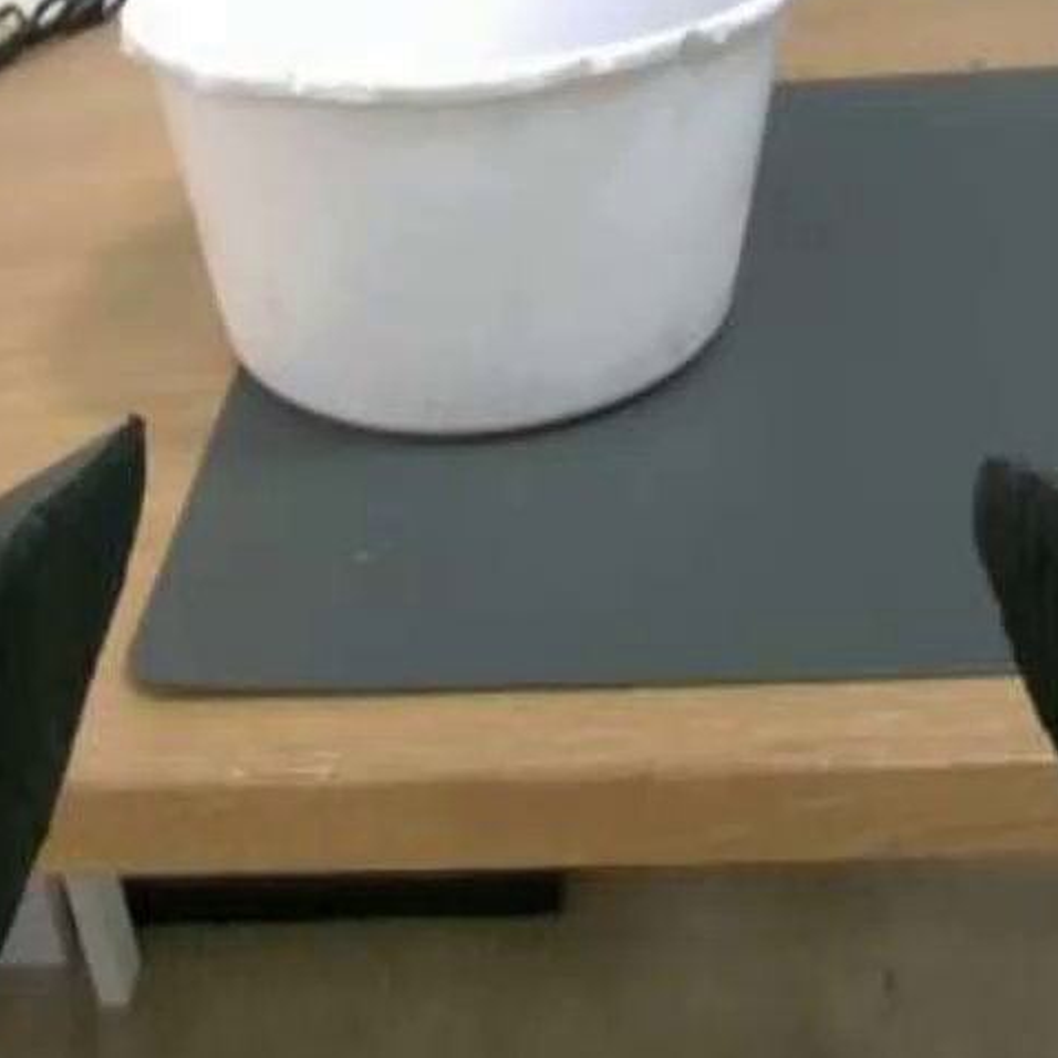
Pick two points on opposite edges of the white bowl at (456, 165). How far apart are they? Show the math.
Actual span ≈ 18.2 cm
Opposite edges: (189, 188), (761, 141)
Apparent span = sqrt((761 - 189)^2 + (188 - 141)^2) = 574 px
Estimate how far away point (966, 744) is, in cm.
25.7
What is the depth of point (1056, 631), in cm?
11.2
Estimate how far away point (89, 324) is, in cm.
43.6
